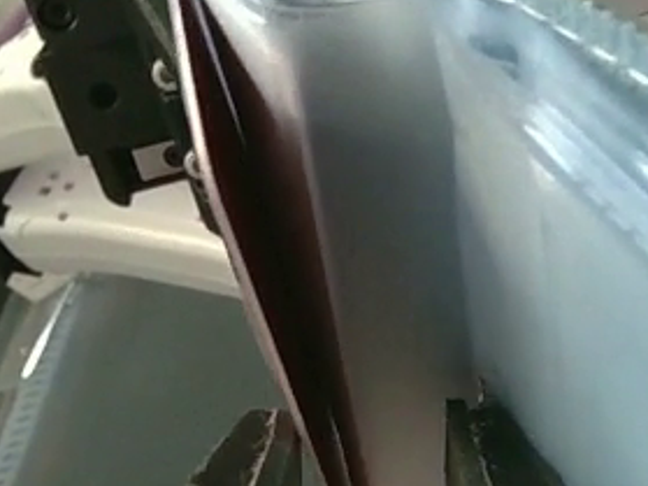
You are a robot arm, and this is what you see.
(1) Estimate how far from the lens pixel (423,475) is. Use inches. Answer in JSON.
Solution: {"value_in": 4.0}
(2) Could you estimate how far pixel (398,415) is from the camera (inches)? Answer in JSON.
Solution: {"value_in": 3.7}
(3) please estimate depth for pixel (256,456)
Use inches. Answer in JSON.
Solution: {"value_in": 3.3}
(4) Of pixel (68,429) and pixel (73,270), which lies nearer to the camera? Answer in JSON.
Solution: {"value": "pixel (73,270)"}
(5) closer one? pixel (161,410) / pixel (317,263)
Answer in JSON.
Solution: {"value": "pixel (317,263)"}
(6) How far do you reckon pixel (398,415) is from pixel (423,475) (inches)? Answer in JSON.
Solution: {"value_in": 0.4}
